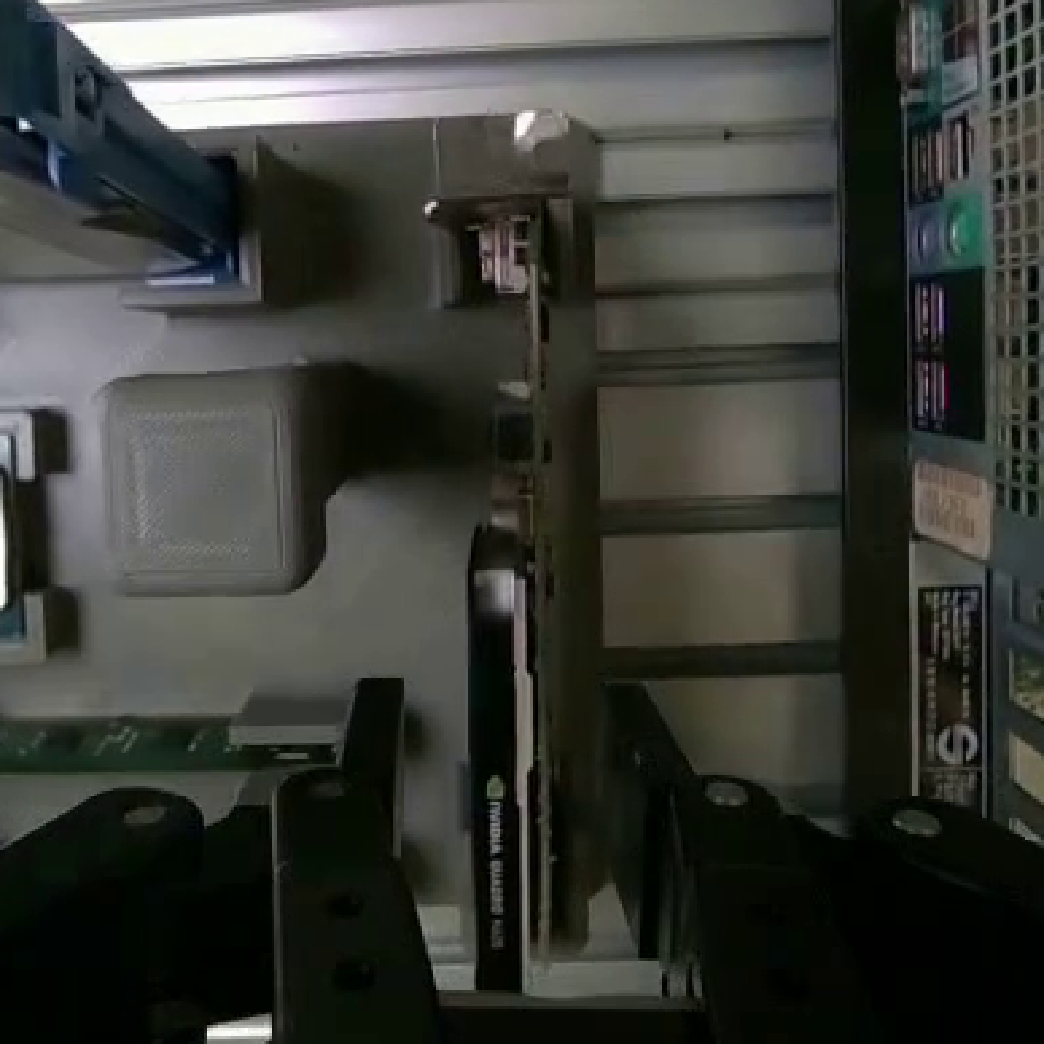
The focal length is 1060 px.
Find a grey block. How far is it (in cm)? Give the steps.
Location: (221, 469)
Opposite edges: (217, 373), (227, 596)
Span in the image = sqrt((227 - 217)**2 + (596 - 373)**2) = 223 px
Physical span ~ 2.9 cm
Depth = focal length * physical span / span in the image = 1060 * 2.9 / 223 = 13.8 cm
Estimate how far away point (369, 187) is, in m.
0.273
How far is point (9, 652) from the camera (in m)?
0.271
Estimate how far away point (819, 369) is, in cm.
27.7
